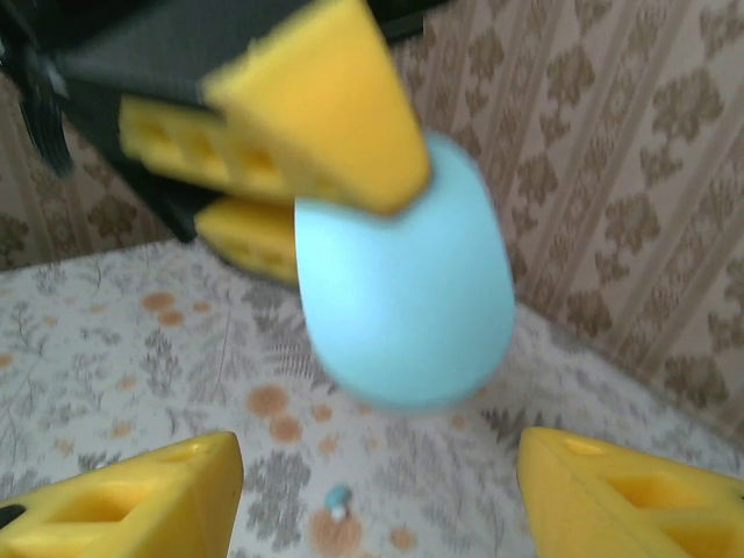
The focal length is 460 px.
To aim the arm at the teal egg-shaped charging case at 407,293, jog it 5 millimetres to the right and 35 millimetres up.
